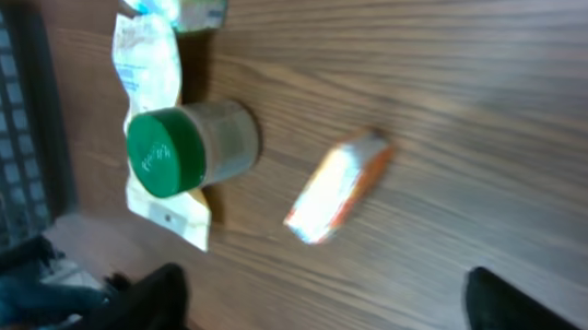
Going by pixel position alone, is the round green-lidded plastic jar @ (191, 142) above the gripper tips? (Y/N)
Y
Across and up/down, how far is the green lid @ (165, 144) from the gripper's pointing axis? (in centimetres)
left: 11.9 cm and down: 2.6 cm
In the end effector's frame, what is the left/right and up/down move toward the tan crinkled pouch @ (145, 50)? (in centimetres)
left: 16.3 cm and up: 2.6 cm
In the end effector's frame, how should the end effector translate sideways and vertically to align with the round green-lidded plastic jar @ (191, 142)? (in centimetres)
left: 10.3 cm and down: 2.7 cm
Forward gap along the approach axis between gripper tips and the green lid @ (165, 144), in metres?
around 0.155 m
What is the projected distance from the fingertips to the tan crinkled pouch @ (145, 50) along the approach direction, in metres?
around 0.240 m
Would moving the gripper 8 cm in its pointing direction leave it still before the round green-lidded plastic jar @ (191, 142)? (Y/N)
Y
